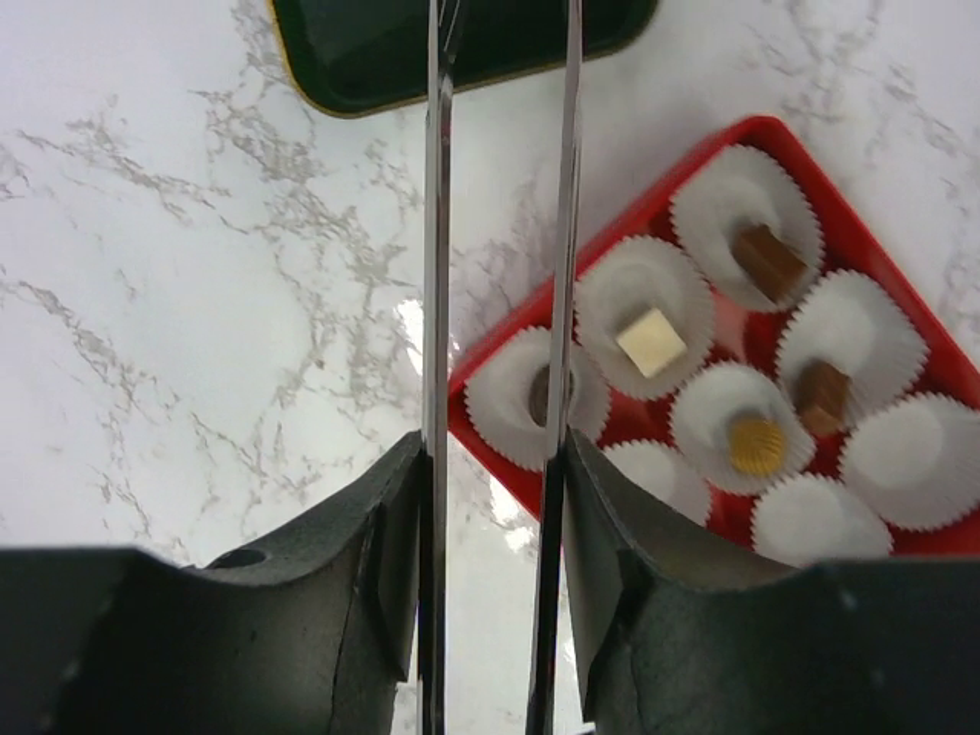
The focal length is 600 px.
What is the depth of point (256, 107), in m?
0.314
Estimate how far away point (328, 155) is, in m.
0.318
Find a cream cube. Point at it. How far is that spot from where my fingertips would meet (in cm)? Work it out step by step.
Where the fingertips would meet: pixel (492, 445), depth ≈ 14.9 cm
Cream cube: pixel (650, 342), depth ≈ 31.3 cm
Forward = object depth - fingertip depth = 31.3 - 14.9 = 16.4 cm
Right of the fingertips ≈ 8.0 cm
Down from the fingertips ≈ -3.3 cm
Distance = √(forward² + right² + down²) = √(16.4² + 8.0² + (-3.3)²) = 18.5 cm
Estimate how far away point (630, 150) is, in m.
0.310
